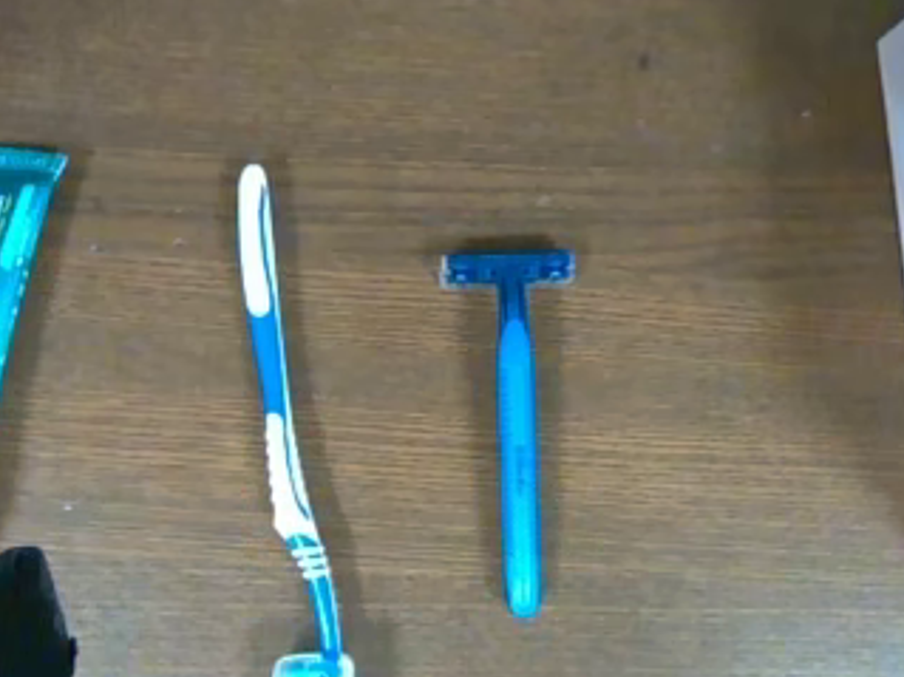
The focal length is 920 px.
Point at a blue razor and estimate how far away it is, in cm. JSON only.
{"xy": [508, 270], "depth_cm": 29.7}
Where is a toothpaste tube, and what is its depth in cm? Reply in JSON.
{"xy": [7, 177], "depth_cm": 28.7}
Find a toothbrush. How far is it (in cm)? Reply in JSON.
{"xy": [315, 675], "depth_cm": 27.3}
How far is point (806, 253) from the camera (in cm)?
31.7
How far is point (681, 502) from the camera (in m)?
0.300
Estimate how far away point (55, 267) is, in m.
0.293
